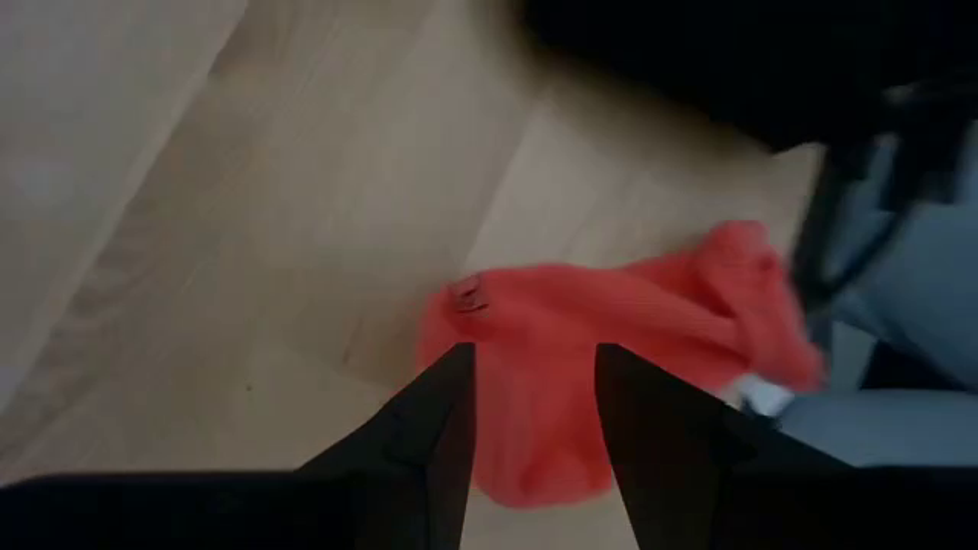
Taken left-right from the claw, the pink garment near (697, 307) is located 0.050 meters to the right.
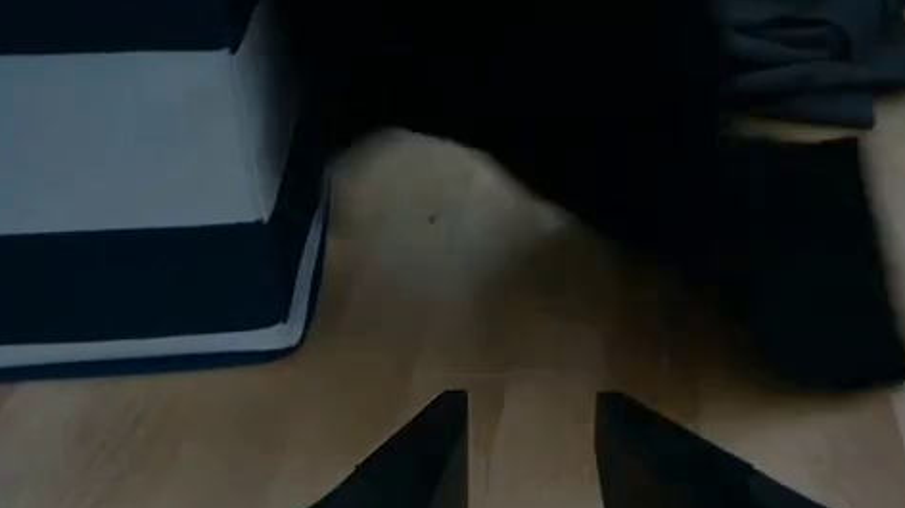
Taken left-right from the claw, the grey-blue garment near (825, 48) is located 0.228 meters to the right.
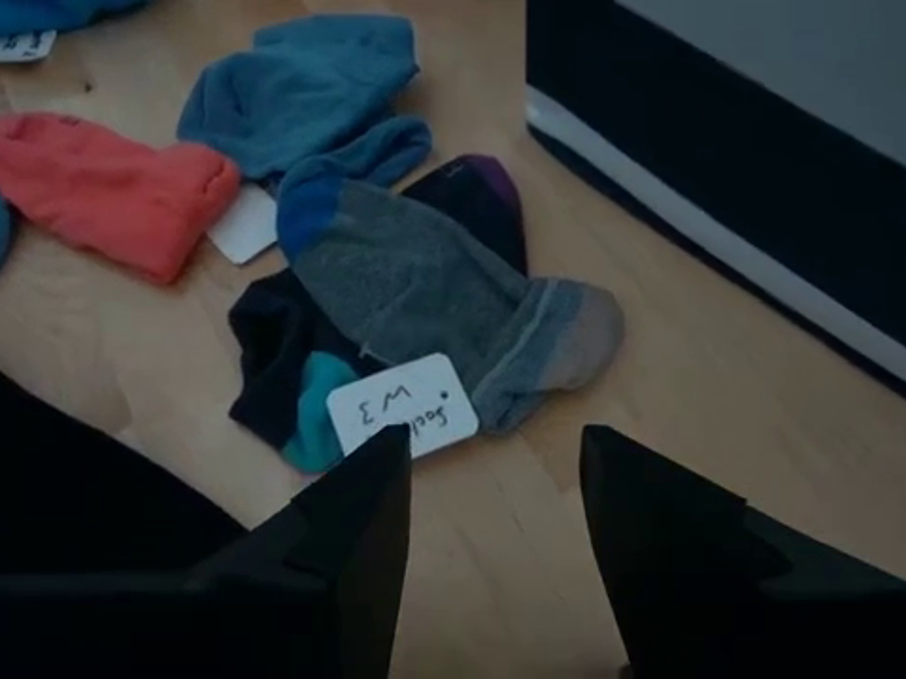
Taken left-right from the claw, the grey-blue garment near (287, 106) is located 0.085 meters to the left.
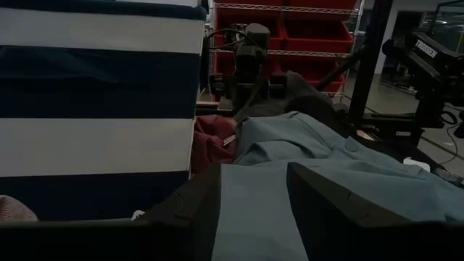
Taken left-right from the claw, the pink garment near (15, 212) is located 0.160 meters to the left.
